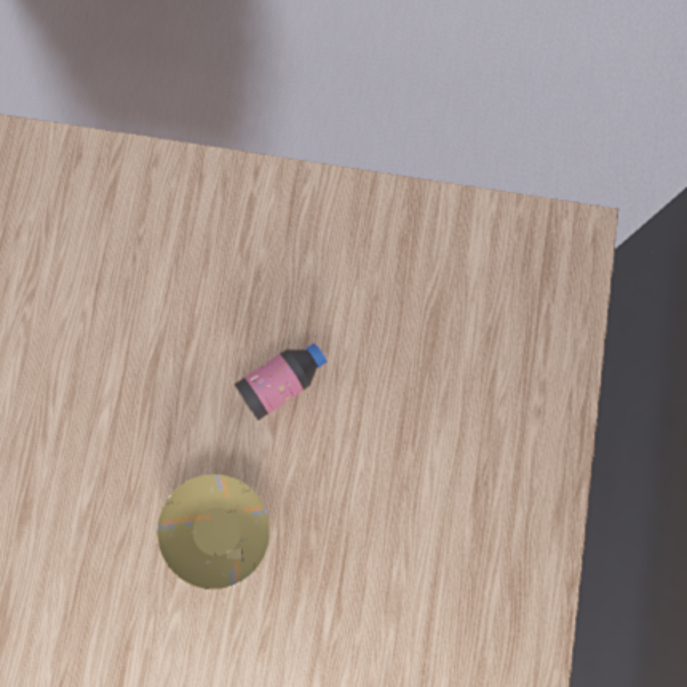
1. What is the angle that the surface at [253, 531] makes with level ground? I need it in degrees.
50°
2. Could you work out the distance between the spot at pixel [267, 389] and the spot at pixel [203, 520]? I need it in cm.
18.5 cm
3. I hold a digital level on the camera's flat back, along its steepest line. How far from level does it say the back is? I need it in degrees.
13°
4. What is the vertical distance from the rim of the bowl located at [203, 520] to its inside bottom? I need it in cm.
5.2 cm
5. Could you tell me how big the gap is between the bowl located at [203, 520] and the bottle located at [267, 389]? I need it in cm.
8.2 cm
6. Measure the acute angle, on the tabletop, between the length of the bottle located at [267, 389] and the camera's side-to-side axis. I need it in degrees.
35°
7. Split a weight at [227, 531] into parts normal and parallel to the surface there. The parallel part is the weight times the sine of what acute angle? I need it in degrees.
0°
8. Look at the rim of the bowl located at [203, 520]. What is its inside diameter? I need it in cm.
13.4 cm
